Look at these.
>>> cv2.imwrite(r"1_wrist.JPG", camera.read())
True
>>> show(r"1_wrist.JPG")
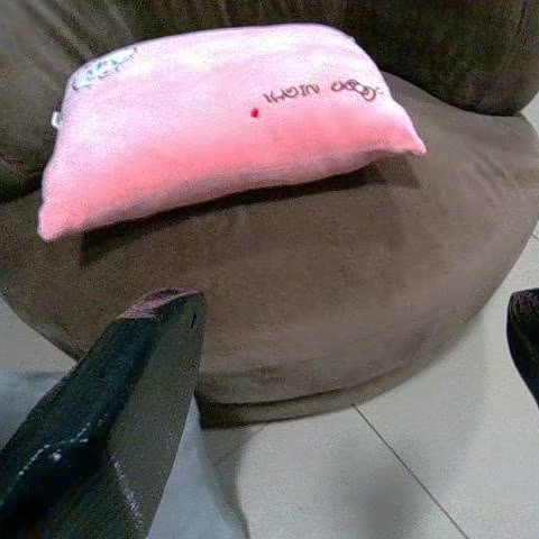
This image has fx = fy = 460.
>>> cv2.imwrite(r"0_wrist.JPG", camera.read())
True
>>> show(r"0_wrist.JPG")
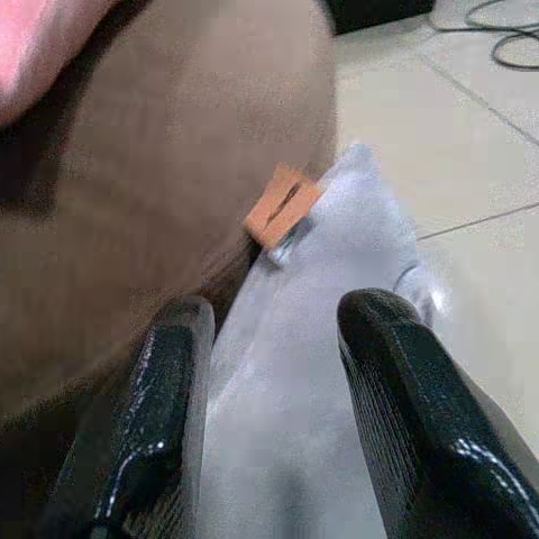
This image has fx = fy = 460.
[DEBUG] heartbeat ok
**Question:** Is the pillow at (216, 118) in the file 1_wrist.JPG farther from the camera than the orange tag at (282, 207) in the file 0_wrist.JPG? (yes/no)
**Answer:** yes

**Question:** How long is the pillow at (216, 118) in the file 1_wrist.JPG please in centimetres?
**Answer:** 35.3

